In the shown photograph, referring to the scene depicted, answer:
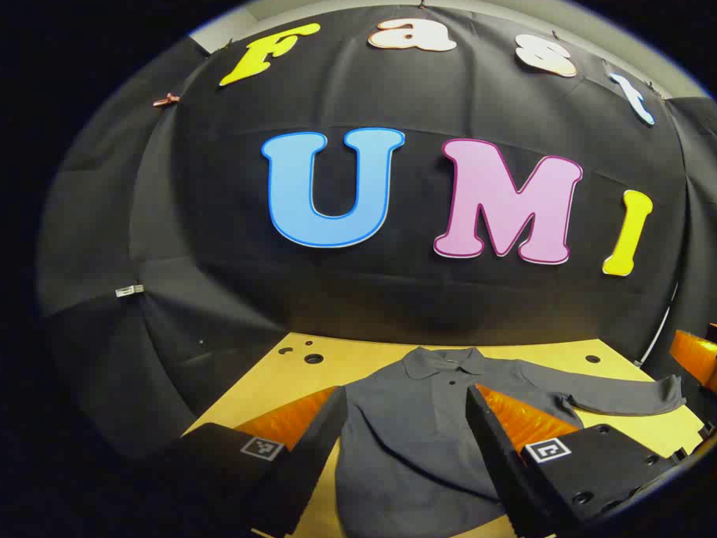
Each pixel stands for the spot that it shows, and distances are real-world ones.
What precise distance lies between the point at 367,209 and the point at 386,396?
44.1cm

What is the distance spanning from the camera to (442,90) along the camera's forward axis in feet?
1.293

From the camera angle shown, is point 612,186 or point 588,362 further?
point 588,362

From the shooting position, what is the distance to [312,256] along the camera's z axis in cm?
60.2

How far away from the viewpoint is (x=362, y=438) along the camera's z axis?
1.065ft

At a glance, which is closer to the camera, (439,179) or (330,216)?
(439,179)

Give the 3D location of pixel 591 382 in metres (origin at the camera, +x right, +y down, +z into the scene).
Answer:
(0.558, 0.324, 0.355)

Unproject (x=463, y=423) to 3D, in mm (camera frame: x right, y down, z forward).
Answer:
(166, 303, 327)

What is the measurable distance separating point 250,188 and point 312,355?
0.506 m

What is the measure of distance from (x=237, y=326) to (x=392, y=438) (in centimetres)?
60.7

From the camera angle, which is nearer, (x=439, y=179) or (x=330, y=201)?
(x=439, y=179)

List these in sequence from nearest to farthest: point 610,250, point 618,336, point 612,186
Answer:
point 612,186
point 610,250
point 618,336

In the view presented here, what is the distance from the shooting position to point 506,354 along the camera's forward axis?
1.864 ft

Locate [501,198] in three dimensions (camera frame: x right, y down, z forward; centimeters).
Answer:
(29.2, -17.4, 44.8)

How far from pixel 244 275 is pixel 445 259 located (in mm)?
544

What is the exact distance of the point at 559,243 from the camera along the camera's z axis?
0.446 metres

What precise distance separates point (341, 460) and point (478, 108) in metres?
0.784

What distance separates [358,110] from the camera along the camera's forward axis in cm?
44.9

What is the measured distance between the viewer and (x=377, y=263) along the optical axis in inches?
22.69

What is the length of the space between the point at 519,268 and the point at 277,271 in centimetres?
60.8

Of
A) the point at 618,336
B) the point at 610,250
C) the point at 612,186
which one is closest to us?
the point at 612,186

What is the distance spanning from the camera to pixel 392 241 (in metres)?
0.546

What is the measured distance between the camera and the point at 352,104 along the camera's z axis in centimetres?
44.7
